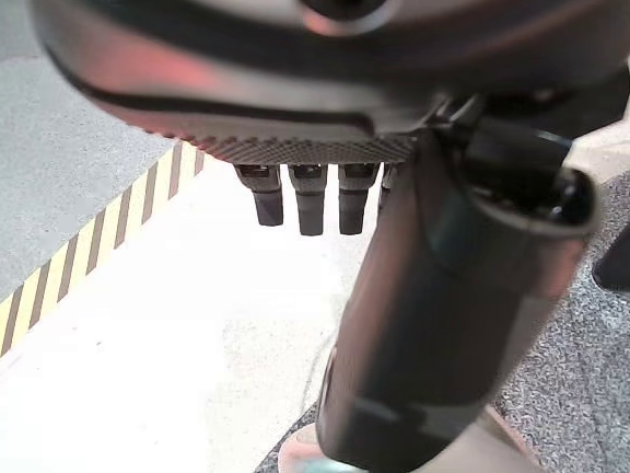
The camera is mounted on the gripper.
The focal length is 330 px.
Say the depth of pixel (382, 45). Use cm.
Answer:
Roughly 4.8 cm
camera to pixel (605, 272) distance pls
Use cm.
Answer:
Roughly 42.7 cm
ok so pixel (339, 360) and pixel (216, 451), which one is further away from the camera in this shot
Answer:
Pixel (216, 451)
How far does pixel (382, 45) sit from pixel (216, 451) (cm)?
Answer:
Roughly 55.0 cm
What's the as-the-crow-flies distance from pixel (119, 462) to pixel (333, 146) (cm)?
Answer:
Roughly 59.3 cm
